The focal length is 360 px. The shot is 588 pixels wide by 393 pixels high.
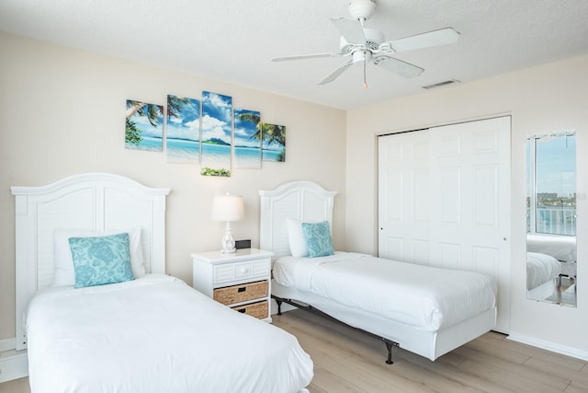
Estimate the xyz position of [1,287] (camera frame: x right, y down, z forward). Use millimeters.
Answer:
(-2200, 684, 2734)

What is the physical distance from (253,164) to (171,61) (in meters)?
1.37

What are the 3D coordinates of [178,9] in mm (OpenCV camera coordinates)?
(-762, -1233, 2404)

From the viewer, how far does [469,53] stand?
10.1 ft

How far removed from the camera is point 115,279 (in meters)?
2.81

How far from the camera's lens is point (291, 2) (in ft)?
7.52

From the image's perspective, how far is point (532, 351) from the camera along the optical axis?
10.7ft

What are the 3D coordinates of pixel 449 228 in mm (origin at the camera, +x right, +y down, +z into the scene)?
(1757, 363, 4102)

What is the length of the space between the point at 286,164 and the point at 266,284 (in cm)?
153

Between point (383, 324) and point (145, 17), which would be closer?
point (145, 17)

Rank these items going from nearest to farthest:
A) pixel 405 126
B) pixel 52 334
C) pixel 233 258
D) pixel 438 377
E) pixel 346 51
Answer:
pixel 52 334
pixel 346 51
pixel 438 377
pixel 233 258
pixel 405 126

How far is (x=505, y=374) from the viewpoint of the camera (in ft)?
9.28

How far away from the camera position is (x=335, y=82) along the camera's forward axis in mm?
3902

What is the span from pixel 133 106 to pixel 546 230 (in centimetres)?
395

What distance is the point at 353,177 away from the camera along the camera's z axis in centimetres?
510

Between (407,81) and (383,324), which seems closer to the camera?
(383,324)

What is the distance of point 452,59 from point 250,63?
1.81m

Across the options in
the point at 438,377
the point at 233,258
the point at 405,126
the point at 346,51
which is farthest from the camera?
the point at 405,126

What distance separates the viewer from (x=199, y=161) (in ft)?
12.3

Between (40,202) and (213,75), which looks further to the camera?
(213,75)

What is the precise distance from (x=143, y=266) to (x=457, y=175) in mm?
3367

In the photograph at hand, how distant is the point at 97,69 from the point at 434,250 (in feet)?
12.8

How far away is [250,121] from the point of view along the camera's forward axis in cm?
412
